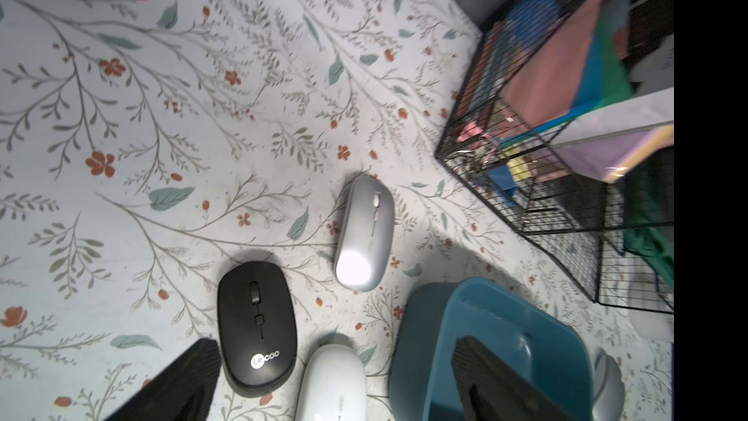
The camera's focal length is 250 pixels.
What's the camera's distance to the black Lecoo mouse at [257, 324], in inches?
7.5 in
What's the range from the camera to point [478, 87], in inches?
13.6 in
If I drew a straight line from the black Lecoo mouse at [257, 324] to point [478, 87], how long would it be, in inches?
15.2 in
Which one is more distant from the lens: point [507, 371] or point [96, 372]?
point [96, 372]
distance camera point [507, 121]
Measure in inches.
12.4 in
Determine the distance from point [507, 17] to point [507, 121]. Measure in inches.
8.0 in
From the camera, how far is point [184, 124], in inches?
8.4 in
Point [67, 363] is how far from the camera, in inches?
6.5 in
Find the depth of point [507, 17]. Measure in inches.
15.4 in
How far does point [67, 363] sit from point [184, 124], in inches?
7.1 in
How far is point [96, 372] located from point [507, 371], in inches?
9.6 in
